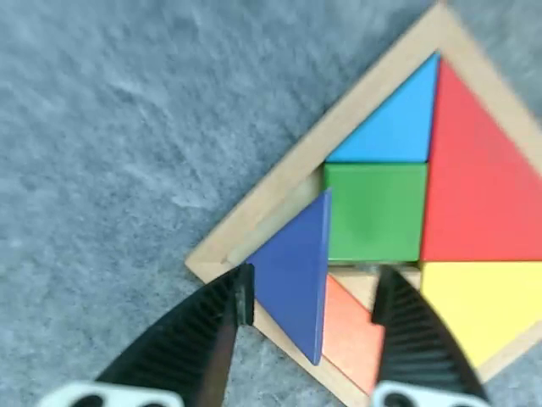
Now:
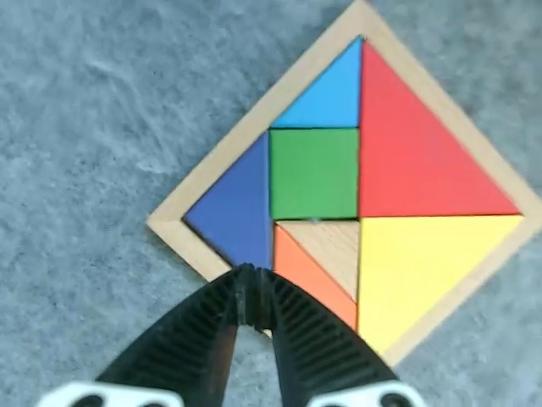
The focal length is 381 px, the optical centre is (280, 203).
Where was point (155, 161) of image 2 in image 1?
[193, 194]
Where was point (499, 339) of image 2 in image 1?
out of view
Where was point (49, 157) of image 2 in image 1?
[76, 188]
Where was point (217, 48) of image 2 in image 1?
[261, 64]
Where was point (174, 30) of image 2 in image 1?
[211, 42]
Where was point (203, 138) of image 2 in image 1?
[247, 169]
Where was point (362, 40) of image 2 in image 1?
[440, 55]
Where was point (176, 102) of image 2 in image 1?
[215, 127]
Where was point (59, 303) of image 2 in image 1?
[95, 337]
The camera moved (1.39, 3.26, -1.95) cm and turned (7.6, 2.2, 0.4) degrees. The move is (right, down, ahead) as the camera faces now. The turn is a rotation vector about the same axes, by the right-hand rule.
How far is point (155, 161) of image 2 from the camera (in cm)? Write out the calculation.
Match in image 1: (193, 194)
Lens distortion: small
Without the rotation = (193, 194) rotated by (-7.6, -2.2, -0.4) degrees = (177, 246)
Parallax in y = 246 - 161 = 85 px
Pixels from centre = 246 - 203 = 43 px
Depth = (focal length * move down - pixels from centre * move ahead) / parallax = (381 * 3.26 - 43 * (-1.95)) / 85 = (1242.06 - (-83.85)) / 85 = 1325.91 / 85 = 15.6 cm
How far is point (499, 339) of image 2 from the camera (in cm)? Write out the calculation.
Match in image 1: out of view, so can't triangulate
Depth by eye: about 17.4 cm
